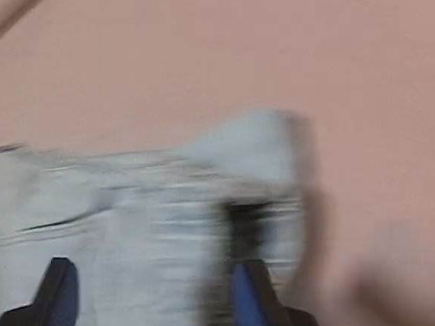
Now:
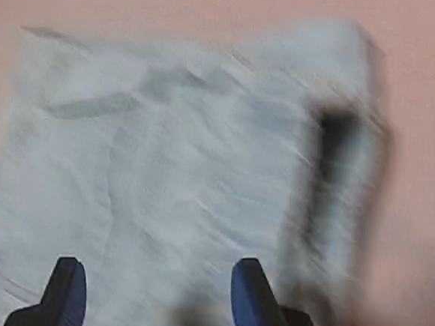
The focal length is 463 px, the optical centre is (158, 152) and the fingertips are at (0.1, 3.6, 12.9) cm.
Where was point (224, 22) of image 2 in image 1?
[168, 110]
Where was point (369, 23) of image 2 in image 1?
[296, 93]
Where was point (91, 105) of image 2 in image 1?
[53, 227]
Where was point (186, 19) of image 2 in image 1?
[134, 112]
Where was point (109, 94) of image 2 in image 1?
[65, 218]
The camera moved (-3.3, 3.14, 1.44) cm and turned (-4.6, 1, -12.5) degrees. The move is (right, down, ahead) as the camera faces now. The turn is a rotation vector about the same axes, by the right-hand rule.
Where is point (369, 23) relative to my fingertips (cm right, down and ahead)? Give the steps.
Same point in image 1: (296, 93)
Lens distortion: too large to triangulate
Estimated depth ≈ 20.4 cm
Right of the camera ≈ 10.4 cm
Down from the camera ≈ -6.3 cm
From the fingertips = (right, down, depth) - fingertips = (10.4, -6.3, 20.4) - (0.1, 3.6, 12.9) = (10.3, -9.9, 7.5) cm
Between the fingers? no
